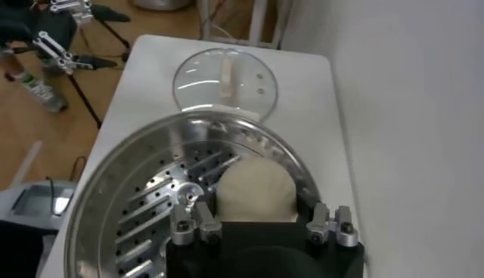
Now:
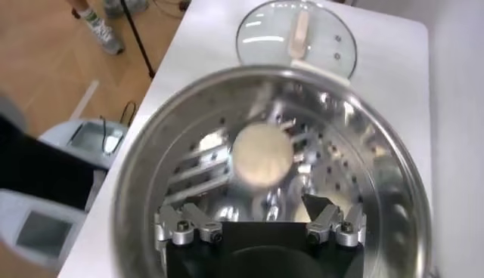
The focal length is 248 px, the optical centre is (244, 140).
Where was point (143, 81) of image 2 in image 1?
[92, 134]
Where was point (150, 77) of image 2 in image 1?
[97, 129]
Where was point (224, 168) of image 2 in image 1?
[167, 202]
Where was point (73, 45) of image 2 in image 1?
[8, 108]
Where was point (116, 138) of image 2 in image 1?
[66, 198]
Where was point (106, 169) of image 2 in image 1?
[56, 230]
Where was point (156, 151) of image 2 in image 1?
[103, 198]
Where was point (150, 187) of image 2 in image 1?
[101, 231]
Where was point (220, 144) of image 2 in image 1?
[162, 182]
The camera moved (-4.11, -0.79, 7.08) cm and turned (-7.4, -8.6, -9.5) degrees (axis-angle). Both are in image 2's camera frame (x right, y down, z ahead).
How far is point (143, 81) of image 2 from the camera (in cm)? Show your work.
Same point in image 1: (92, 134)
Lens distortion: small
Without the rotation = (92, 134) rotated by (7.4, 8.6, 9.5) degrees = (142, 83)
Disparity in y = 83 - 81 = 2 px, too small to triangulate
Depth by eye ~ 141.5 cm
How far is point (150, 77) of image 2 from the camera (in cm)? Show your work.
Same point in image 1: (97, 129)
Lens distortion: small
Without the rotation = (97, 129) rotated by (7.4, 8.6, 9.5) degrees = (147, 79)
Disparity in x = 147 - 150 = -3 px, too small to triangulate
Depth by eye ~ 139.9 cm
